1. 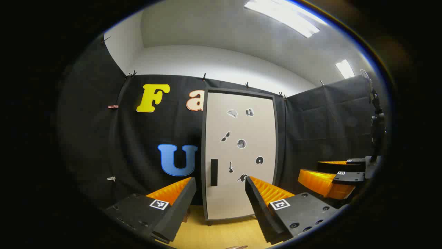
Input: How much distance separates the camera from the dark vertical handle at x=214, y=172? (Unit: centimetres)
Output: Approx. 47.9 cm
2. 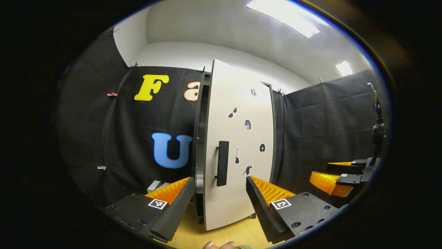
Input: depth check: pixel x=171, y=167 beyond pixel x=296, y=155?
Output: Nope
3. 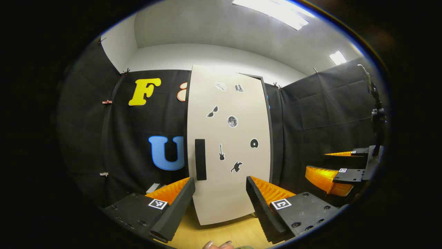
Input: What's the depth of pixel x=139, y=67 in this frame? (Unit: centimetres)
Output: Approx. 112.0 cm
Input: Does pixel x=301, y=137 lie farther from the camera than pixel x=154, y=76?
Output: Yep
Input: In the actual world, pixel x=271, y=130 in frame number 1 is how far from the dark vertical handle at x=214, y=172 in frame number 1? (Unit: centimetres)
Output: Approx. 39.0 cm
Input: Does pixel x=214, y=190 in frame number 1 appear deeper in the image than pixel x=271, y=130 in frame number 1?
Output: Nope
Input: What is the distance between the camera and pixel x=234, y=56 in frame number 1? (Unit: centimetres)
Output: Approx. 160.3 cm
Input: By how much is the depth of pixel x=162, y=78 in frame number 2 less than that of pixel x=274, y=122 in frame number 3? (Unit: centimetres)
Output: 32.9 cm
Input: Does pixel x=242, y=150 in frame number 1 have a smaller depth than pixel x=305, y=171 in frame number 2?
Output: Yep
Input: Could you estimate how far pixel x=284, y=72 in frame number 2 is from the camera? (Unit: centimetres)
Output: Approx. 185.8 cm
